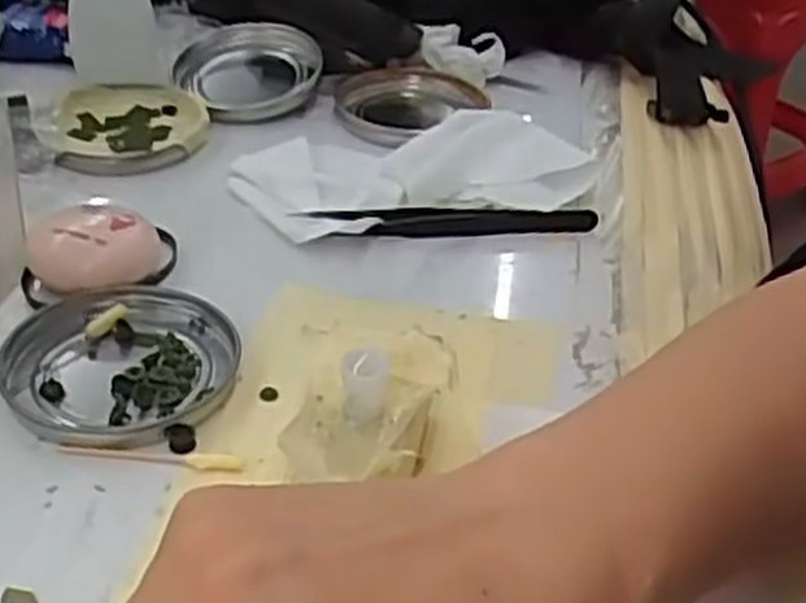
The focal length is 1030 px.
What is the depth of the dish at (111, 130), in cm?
49.8
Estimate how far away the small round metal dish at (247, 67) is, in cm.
54.4
